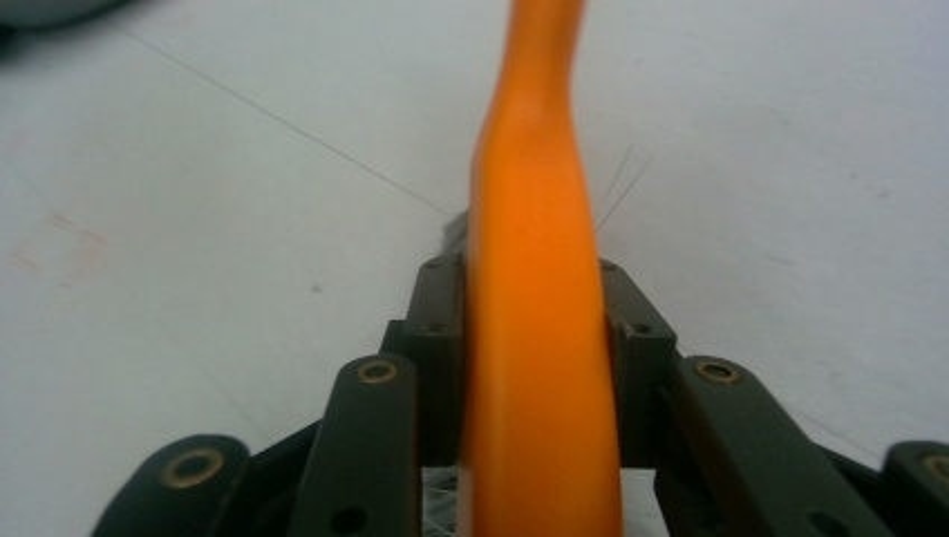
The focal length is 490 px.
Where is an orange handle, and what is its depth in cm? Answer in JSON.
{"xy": [538, 475], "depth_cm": 6.9}
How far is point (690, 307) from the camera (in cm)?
13.8
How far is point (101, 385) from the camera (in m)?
0.171
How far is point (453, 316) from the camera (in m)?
0.082
